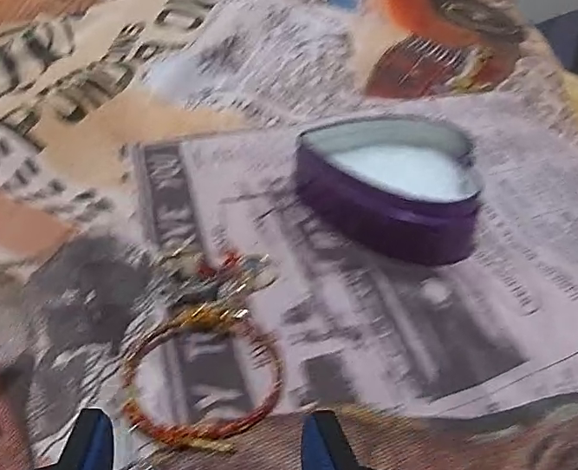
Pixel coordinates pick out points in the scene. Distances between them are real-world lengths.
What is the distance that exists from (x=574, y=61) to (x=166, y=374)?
4.863 ft

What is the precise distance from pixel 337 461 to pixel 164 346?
0.119 metres

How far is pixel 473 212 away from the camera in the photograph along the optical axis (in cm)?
24.2

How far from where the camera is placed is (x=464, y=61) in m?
0.452

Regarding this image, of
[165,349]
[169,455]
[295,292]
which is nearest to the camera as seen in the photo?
[169,455]

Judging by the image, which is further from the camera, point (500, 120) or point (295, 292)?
point (500, 120)

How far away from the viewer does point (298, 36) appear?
1.392 feet

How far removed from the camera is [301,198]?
0.950 feet

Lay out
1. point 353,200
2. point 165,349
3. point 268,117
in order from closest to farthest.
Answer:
point 165,349 < point 353,200 < point 268,117

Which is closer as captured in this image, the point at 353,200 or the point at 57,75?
the point at 353,200

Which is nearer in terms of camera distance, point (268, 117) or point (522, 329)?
point (522, 329)

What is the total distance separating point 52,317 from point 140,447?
64mm

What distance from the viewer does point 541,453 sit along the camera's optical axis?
0.556 feet

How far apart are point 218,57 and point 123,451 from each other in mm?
311

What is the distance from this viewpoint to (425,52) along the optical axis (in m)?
0.437

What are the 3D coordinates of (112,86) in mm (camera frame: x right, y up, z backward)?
(-120, 106, -350)

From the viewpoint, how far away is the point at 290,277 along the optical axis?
24.0cm

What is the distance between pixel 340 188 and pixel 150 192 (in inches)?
4.13

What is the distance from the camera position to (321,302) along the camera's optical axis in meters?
0.227

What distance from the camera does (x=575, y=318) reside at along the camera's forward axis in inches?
8.53

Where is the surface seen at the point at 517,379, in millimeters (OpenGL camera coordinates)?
(92, -54, -193)

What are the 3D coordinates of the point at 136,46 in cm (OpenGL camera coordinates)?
(-12.2, 16.1, -41.8)

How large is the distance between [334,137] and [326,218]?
0.171ft
